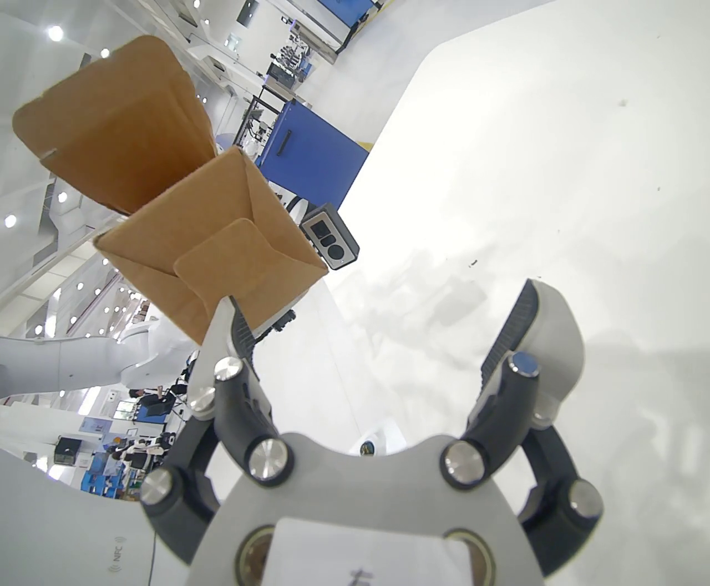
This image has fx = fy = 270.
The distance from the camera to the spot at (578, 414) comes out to 19.3 centimeters.
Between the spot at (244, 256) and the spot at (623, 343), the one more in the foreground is the spot at (244, 256).
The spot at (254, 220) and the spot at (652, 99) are 35.3 centimeters apart.
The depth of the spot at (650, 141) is 21.2 centimeters.
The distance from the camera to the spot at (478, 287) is 29.9 centimeters.
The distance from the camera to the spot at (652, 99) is 22.0 centimeters.
